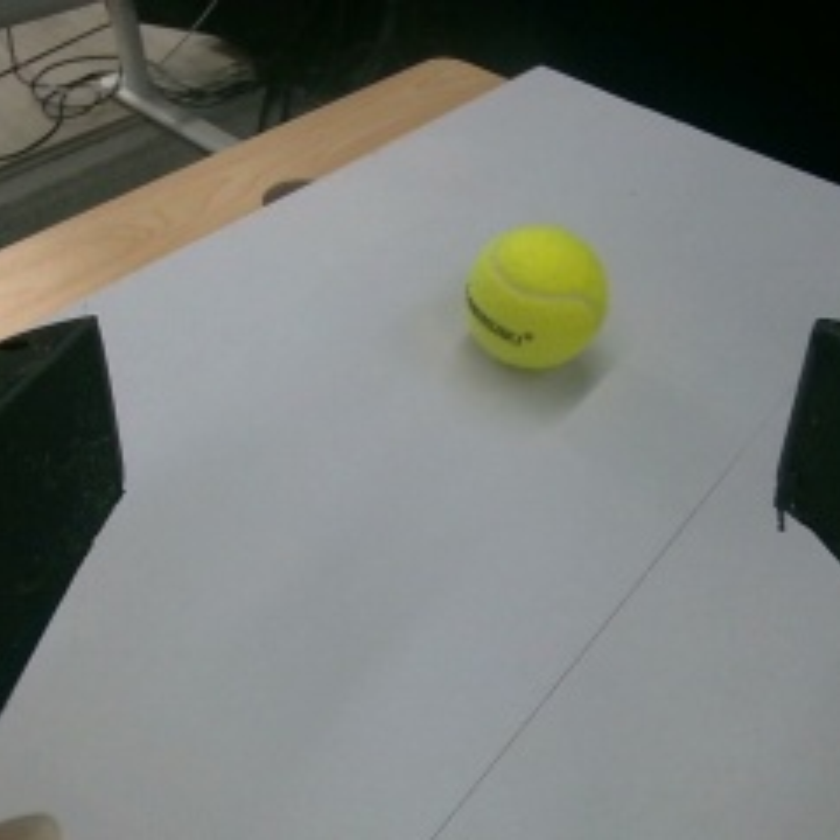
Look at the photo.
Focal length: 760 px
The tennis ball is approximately 6cm in width.
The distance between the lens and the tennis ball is 33cm.
